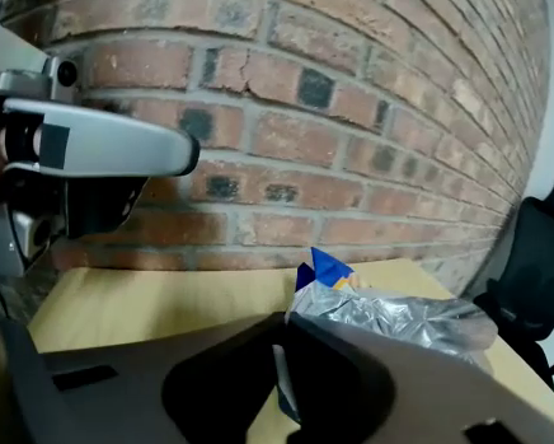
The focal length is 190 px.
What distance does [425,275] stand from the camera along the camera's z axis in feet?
1.03

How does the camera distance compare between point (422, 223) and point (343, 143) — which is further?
point (422, 223)

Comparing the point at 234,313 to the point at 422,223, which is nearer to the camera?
the point at 234,313

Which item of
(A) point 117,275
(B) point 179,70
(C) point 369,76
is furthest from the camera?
(A) point 117,275

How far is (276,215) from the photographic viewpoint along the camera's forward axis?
0.25 meters

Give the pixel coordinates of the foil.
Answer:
(402, 318)

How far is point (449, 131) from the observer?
0.25 meters

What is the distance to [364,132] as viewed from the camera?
21.9 cm

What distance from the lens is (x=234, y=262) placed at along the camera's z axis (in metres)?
0.27

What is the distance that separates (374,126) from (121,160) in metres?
0.27

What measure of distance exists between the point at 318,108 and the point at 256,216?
0.489 ft

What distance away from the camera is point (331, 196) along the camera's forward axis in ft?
0.83

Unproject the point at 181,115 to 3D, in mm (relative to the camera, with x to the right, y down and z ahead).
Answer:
(-97, -105, 166)

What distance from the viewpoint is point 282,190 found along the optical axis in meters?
0.23

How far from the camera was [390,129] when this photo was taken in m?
0.23

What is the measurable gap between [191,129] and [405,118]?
282 mm

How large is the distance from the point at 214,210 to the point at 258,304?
127mm

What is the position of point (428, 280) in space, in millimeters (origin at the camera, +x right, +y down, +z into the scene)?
(291, 115, 299)
